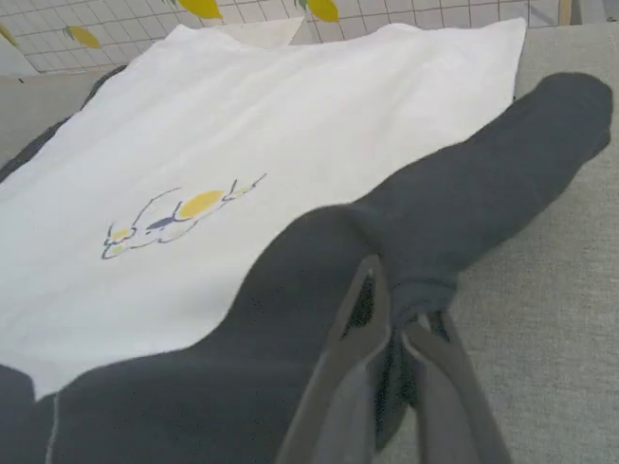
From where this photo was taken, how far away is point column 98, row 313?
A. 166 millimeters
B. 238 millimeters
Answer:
B. 238 millimeters
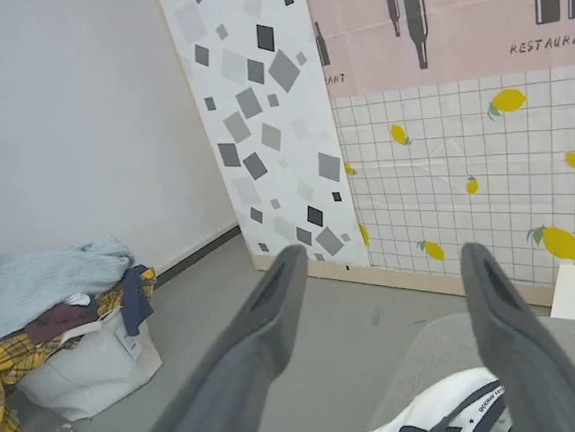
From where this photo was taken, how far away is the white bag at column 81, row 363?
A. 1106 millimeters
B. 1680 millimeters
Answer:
A. 1106 millimeters
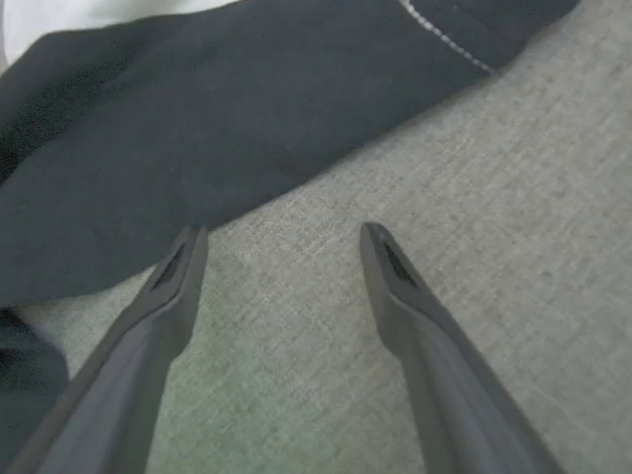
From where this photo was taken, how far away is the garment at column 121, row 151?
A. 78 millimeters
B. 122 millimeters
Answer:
B. 122 millimeters
